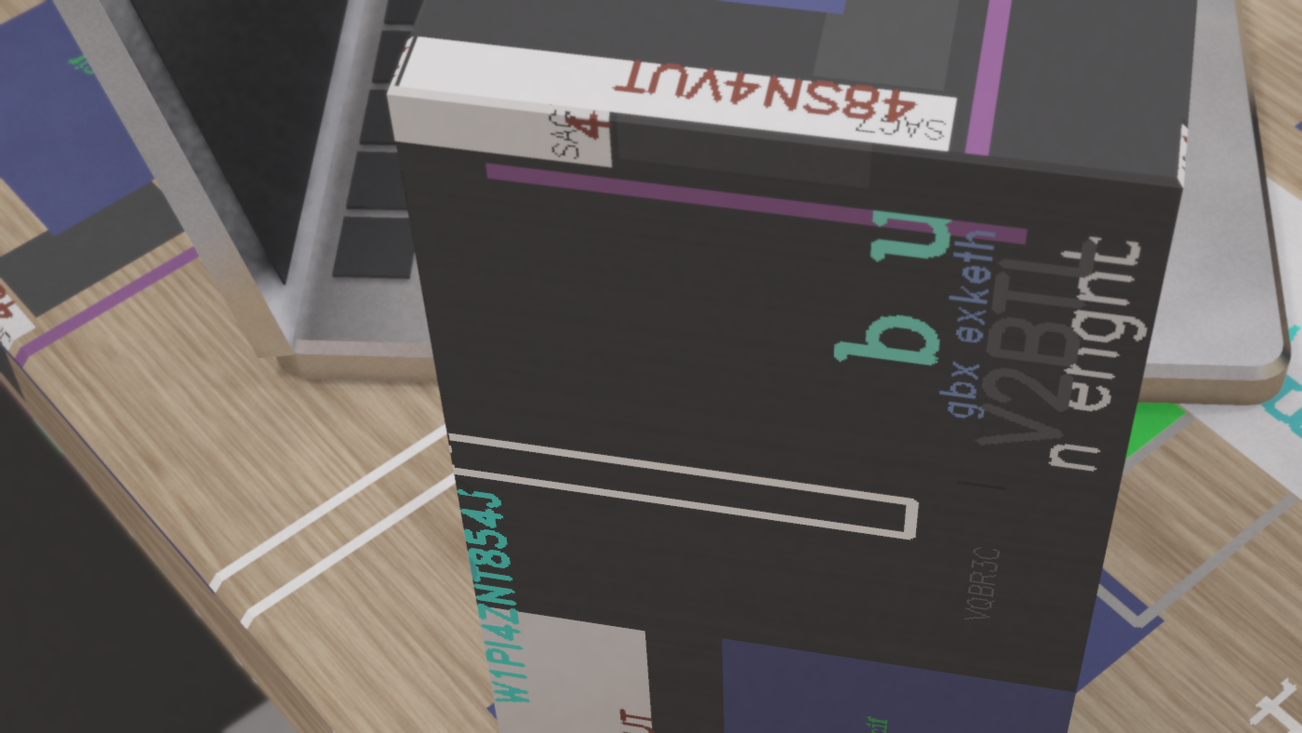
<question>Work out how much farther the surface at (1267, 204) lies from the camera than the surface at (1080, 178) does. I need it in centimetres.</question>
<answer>roughly 20 centimetres</answer>
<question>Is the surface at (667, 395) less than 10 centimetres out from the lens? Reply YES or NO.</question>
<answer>NO</answer>
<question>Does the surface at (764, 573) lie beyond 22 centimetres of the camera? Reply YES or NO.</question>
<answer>YES</answer>
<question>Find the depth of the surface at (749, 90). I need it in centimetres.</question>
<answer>roughly 28 centimetres</answer>
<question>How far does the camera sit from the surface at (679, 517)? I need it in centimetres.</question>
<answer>roughly 34 centimetres</answer>
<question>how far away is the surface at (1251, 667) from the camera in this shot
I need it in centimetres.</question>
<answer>roughly 41 centimetres</answer>
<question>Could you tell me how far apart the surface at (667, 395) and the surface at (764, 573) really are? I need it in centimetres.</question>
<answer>roughly 4 centimetres</answer>
